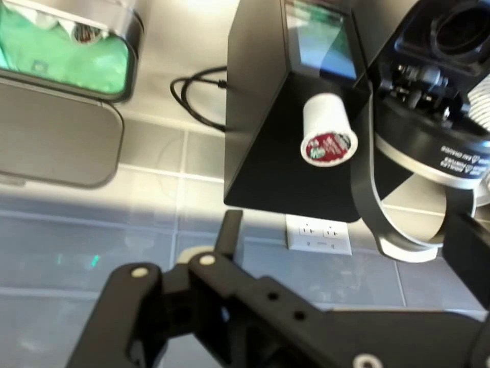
End to end, the white pod spans about 64 millimeters.
The white pod is roughly 41 millimeters across.
The white pod has a depth from the camera of 292 millimeters.
